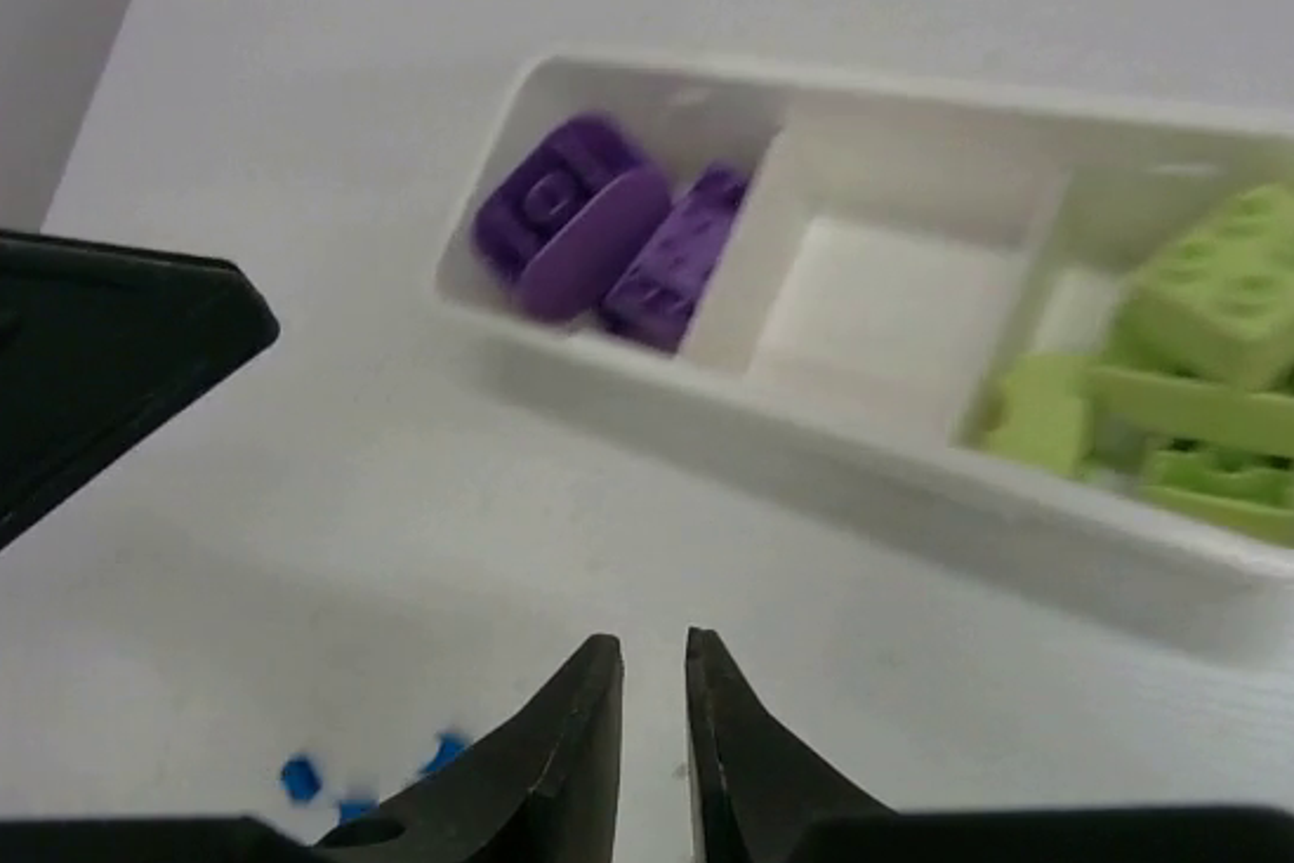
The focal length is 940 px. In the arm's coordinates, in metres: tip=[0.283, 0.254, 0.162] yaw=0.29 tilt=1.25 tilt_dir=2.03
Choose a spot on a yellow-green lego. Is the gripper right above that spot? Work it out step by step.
Yellow-green lego: pixel (1281, 267)
Where the gripper would land: (894, 740)
Offset right in the image ≈ 0.108 m
Offset up in the image ≈ 0.081 m
Image right, in the arm's axes = (cos(yaw), sin(yaw)) = (cos(0.29), sin(0.29)) = (0.958, 0.286)
Image up, in the arm's axes = (-sin(yaw), cos(yaw)) = (-0.286, 0.958)
Move = offset right × image right + offset up × image up = 0.108 × (0.958, 0.286) + 0.081 × (-0.286, 0.958) = (0.080, 0.108) m
Target = tip + move = (0.283, 0.254) + (0.080, 0.108) = (0.363, 0.362) m
Length of the move = √(0.080² + 0.108²) = 0.134 m
Lined up (within 0.02 m)? 0.134 ≥ 0.02, so no
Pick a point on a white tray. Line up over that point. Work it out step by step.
White tray: pixel (929, 232)
Where the gripper would land: (894, 740)
Offset right in the image ≈ 0.029 m
Offset up in the image ≈ 0.153 m
Image right, in the arm's axes = (cos(yaw), sin(yaw)) = (cos(0.29), sin(0.29)) = (0.958, 0.286)
Image up, in the arm's axes = (-sin(yaw), cos(yaw)) = (-0.286, 0.958)
Move = offset right × image right + offset up × image up = 0.029 × (0.958, 0.286) + 0.153 × (-0.286, 0.958) = (-0.016, 0.155) m
Target = tip + move = (0.283, 0.254) + (-0.016, 0.155) = (0.267, 0.409) m
Length of the move = √((-0.016)² + 0.155²) = 0.156 m
Lined up already (within 0.02 m)? 0.156 ≥ 0.02, so no
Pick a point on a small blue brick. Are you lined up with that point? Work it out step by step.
Small blue brick: pixel (300, 779)
Where the gripper would land: (894, 740)
Offset right in the image ≈ -0.234 m
Offset up in the image ≈ -0.002 m
Image right, in the arm's axes = (cos(yaw), sin(yaw)) = (cos(0.29), sin(0.29)) = (0.958, 0.286)
Image up, in the arm's axes = (-sin(yaw), cos(yaw)) = (-0.286, 0.958)
Move = offset right × image right + offset up × image up = -0.234 × (0.958, 0.286) + (-0.002) × (-0.286, 0.958) = (-0.224, -0.069) m
Target = tip + move = (0.283, 0.254) + (-0.224, -0.069) = (0.059, 0.185) m
Length of the move = √((-0.224)² + (-0.069)²) = 0.234 m
Lined up (within 0.02 m)? 0.234 ≥ 0.02, so no
